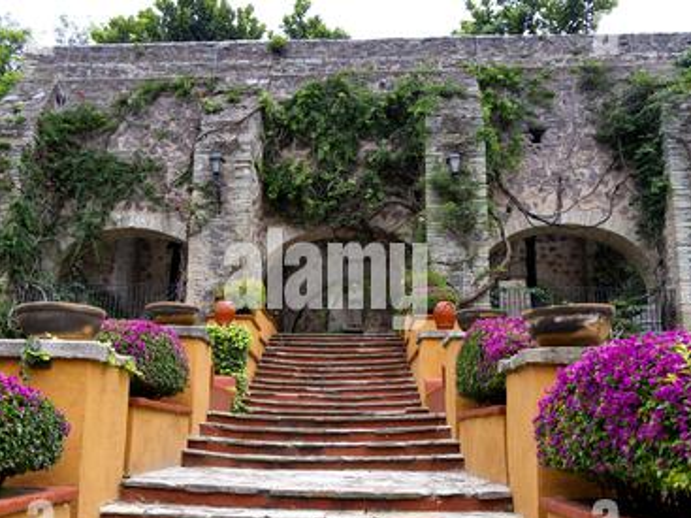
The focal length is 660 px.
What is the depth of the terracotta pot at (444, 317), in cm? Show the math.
Opposite edges: (444, 300), (444, 330)
Physical size: about 36.4 cm
Size in pixels = 330 - 300 = 30 px
Depth = focal length * physical size / size in pixels = 660 * 36.4 / 30 = 800.8 cm
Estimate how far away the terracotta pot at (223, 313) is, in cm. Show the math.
Opposite edges: (225, 300), (225, 324)
Physical size: about 32.0 cm
Size in pixels = 324 - 300 = 24 px
Depth = focal length * physical size / size in pixels = 660 * 32.0 / 24 = 880.0 cm
